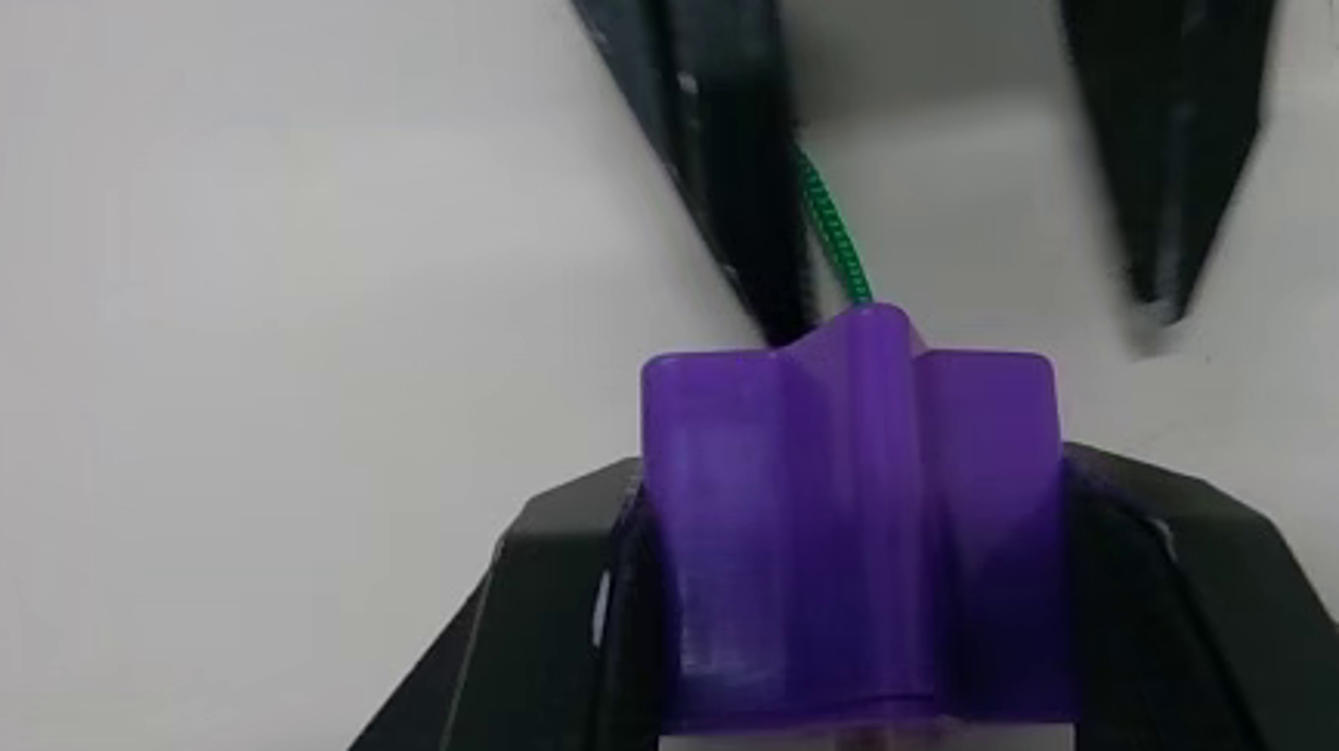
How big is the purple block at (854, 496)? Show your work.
True size ~ 2.8 cm
Opposite edges: (847, 314), (864, 722)
Size in pixels = sqrt((864 - 847)**2 + (722 - 314)**2) = 408 px
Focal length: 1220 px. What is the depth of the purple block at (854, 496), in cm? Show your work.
Distance = focal length * true size / size in pixels = 1220 * 2.8 / 408 = 8.4 cm
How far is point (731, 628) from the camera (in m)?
0.085
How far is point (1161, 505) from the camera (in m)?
0.079
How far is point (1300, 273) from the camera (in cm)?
11.9
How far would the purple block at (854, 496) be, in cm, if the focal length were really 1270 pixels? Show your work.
Distance = focal length * true size / size in pixels = 1270 * 2.8 / 408 = 8.7 cm
